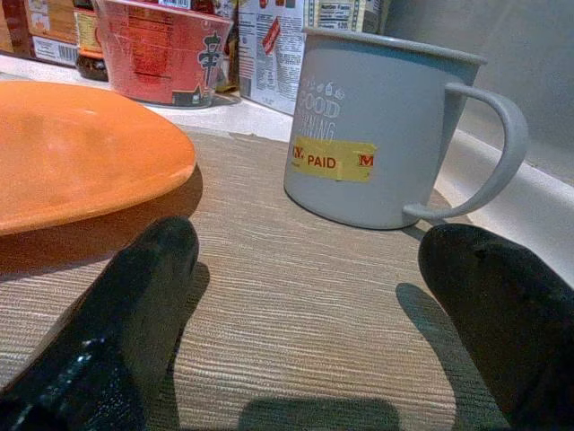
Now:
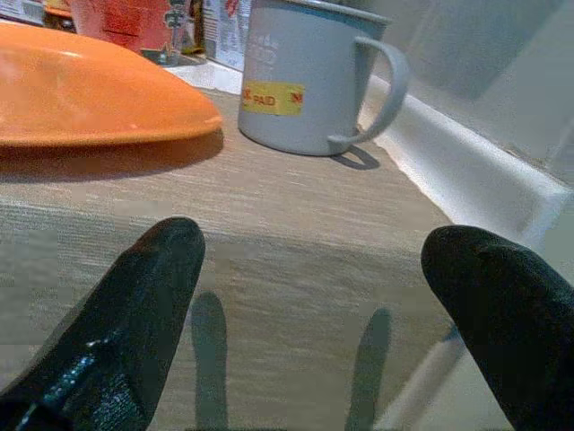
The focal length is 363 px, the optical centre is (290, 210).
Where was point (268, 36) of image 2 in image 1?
[330, 84]
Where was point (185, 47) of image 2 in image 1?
[219, 85]
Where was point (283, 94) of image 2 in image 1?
[348, 156]
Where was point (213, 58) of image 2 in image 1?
[248, 97]
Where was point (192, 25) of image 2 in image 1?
[226, 63]
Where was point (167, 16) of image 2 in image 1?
[201, 56]
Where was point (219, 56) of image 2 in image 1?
[254, 94]
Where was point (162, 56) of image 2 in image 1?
[195, 97]
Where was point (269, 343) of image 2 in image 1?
out of view
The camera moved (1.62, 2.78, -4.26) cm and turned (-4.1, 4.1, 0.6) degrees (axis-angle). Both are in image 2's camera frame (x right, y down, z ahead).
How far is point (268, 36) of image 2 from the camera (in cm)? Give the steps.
In image 1: (330, 84)
Lens distortion: small
Corrected for the turn = (330, 84) rotated by (4.1, -4.1, -0.6) degrees = (303, 55)
Shift in x = 303 - 268 = 35 px
Pixels from centre = 303 - 290 = 13 px
Depth = (focal length × move right - pixels from centre × move ahead) / shift = (363 × 1.62 - 13 × (-4.26)) / 35 = (588.06 - (-55.38)) / 35 = 643.44 / 35 = 18.4 cm
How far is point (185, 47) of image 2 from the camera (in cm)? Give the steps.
In image 1: (219, 85)
Lens distortion: small
Corrected for the turn = (219, 85) rotated by (4.1, -4.1, -0.6) degrees = (188, 54)
Shift in y = 54 - 47 = 7 px, too small to triangulate
Depth ≈ 45.2 cm
